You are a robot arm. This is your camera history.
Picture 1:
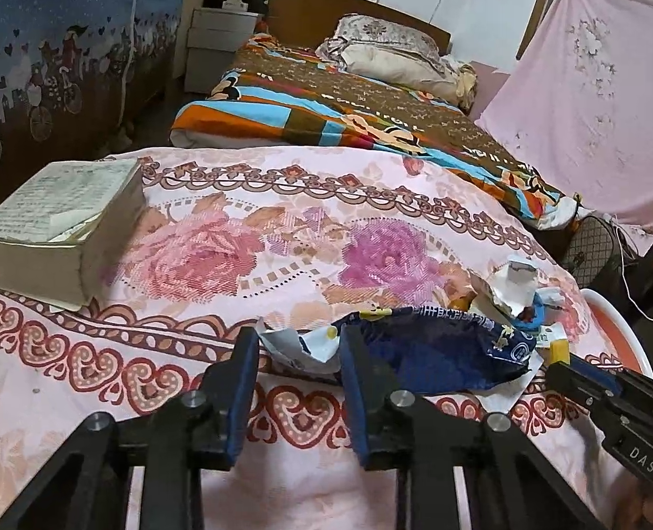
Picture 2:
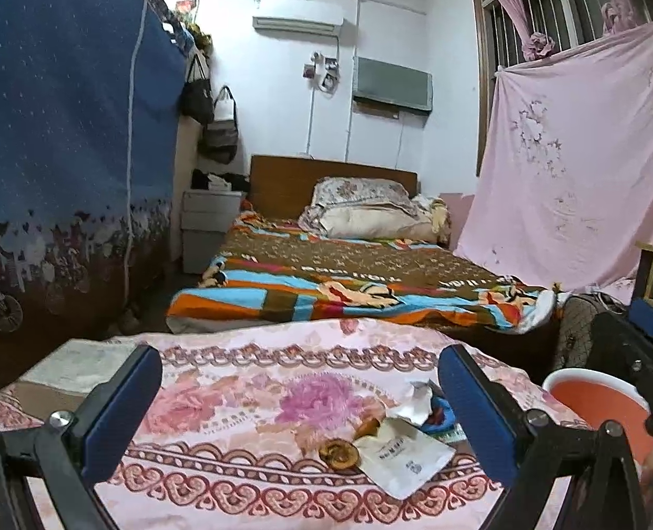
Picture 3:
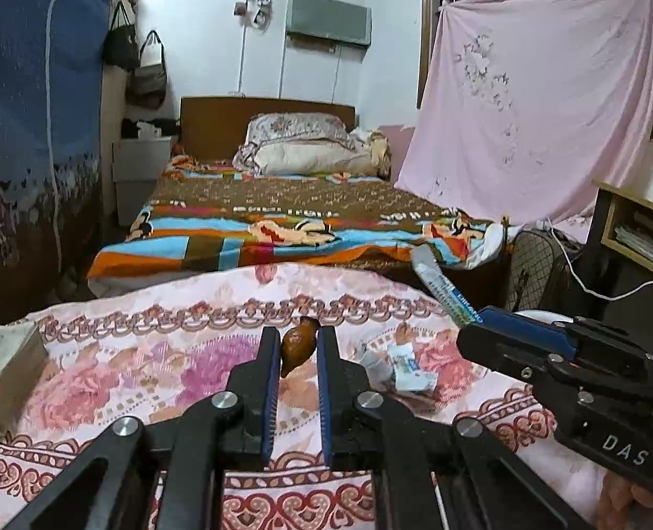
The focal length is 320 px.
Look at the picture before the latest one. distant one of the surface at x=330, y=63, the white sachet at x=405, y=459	the surface at x=330, y=63
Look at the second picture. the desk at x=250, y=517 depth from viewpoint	0.142 meters
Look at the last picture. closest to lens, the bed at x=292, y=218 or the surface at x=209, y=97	the bed at x=292, y=218
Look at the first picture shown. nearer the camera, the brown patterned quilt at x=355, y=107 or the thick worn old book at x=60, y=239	the thick worn old book
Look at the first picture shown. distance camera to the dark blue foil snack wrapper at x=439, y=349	0.143 meters
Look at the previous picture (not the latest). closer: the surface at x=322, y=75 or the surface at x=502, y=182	the surface at x=502, y=182
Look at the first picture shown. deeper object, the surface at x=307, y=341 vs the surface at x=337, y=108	the surface at x=337, y=108
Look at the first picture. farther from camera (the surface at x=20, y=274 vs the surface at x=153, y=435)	the surface at x=20, y=274
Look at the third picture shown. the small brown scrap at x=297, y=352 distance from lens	0.114 meters
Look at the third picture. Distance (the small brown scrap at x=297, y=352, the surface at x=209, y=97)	2.507 meters
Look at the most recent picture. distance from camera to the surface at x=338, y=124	2.106 meters
